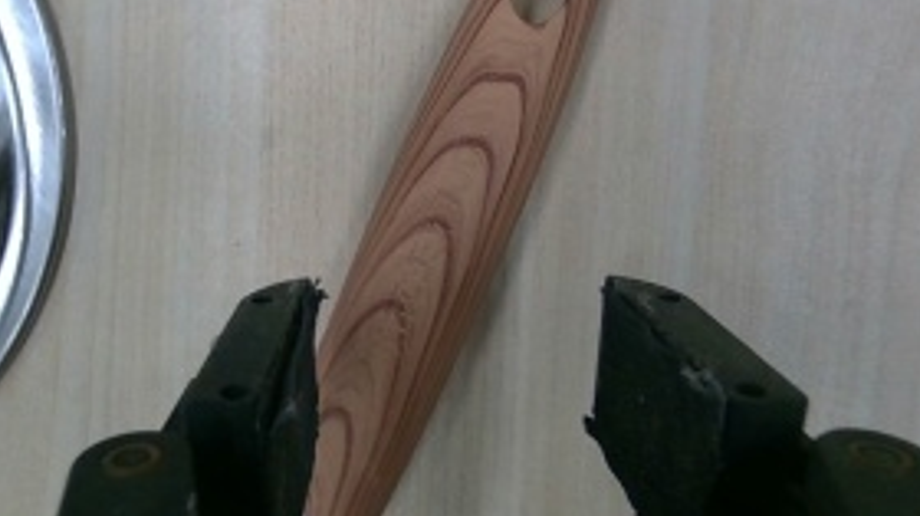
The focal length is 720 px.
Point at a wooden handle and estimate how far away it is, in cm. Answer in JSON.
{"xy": [455, 188], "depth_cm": 12.7}
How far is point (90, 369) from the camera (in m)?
0.148
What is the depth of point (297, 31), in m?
0.139
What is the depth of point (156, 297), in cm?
14.5
